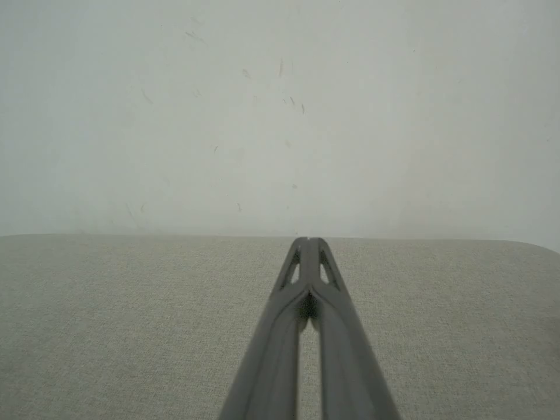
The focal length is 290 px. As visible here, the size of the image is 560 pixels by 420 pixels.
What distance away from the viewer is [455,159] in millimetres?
519

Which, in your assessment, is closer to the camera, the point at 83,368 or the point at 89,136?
the point at 83,368

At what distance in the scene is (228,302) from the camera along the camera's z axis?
0.34 meters

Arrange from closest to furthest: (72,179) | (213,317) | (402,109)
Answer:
(213,317) < (402,109) < (72,179)

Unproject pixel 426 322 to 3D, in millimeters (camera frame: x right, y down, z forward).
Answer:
(153, 118, 279)

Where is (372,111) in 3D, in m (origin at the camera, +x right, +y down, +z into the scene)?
(0.168, -0.179, 0.520)

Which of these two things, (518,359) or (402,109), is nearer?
(518,359)

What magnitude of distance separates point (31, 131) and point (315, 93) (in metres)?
0.58

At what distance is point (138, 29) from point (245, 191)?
1.094 ft

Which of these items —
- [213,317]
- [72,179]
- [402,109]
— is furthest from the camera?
[72,179]

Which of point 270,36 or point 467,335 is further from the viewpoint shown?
point 270,36

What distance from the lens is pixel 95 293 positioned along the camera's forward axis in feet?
1.30

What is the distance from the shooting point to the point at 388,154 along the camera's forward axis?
53.7 cm

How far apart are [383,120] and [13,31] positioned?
70.9 cm

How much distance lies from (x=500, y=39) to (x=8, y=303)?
2.724ft

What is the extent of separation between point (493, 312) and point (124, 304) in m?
0.43

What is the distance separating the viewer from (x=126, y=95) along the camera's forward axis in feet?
1.93

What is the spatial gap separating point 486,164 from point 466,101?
123mm

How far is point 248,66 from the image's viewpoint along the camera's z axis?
0.54 m

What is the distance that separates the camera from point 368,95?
514mm

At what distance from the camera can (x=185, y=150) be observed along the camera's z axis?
60.1cm

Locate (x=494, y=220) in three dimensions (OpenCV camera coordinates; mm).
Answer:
(439, 20, 539)

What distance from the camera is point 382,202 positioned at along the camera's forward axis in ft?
1.86
